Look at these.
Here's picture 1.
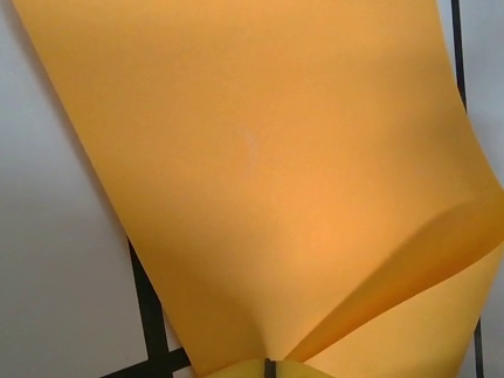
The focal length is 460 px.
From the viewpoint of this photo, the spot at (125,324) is 7.9 cm away.
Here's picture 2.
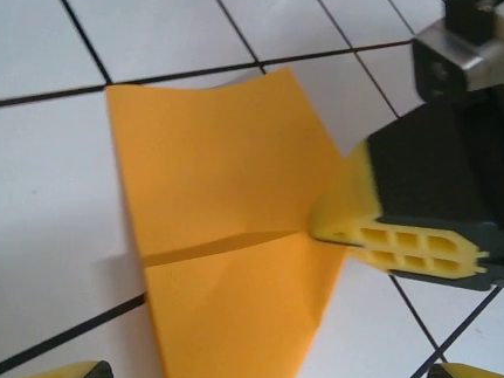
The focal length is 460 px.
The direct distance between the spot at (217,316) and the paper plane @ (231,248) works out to 3.2 cm.
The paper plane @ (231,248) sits 21.0 cm from the camera.
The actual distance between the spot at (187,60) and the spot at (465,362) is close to 23.4 cm.
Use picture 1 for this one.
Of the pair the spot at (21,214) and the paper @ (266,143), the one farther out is the paper @ (266,143).
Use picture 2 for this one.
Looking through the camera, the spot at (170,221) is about 20.8 cm away.
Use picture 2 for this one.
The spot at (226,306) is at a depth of 19.6 cm.
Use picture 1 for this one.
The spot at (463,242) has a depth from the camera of 13.4 cm.
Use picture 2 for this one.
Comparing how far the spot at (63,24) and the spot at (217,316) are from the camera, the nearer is the spot at (217,316).
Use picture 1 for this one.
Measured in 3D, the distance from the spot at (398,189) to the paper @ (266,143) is 4.2 cm.
